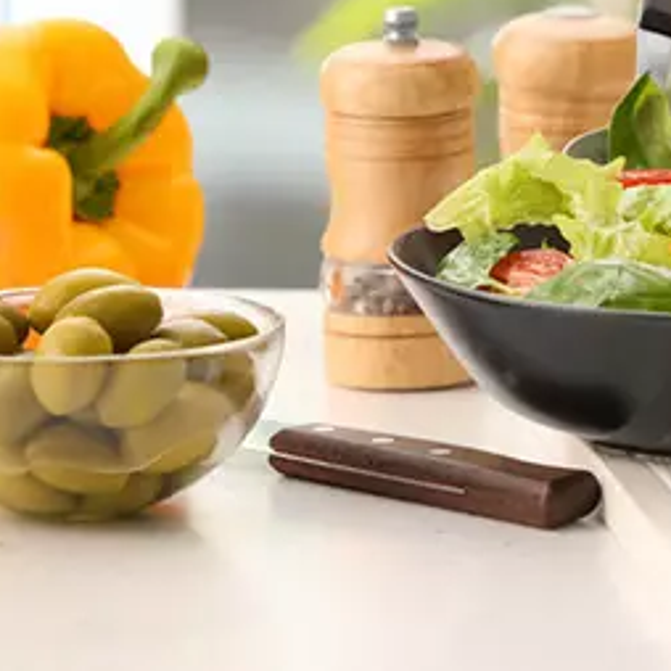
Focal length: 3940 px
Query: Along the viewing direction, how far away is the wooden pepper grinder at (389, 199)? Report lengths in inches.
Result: 58.6 in.
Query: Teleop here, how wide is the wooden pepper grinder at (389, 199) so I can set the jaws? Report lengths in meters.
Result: 0.050 m.
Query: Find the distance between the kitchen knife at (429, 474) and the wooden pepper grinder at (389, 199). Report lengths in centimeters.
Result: 19.4 cm.
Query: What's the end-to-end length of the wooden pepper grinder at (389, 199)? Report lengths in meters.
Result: 0.145 m.
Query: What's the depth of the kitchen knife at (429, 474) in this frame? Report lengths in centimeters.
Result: 132.0 cm.
